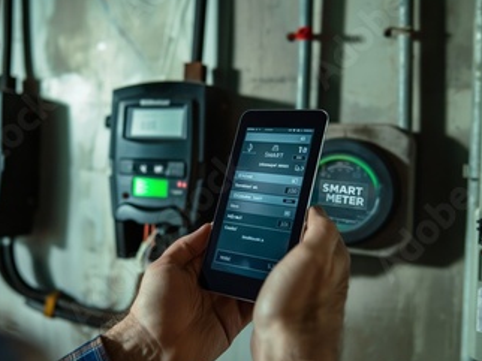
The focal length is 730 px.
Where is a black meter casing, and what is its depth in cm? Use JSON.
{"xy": [165, 156], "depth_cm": 103.1}
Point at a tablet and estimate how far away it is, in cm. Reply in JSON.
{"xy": [262, 198], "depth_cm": 74.0}
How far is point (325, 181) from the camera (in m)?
0.93
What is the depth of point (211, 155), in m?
1.03
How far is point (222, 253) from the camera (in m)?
0.74
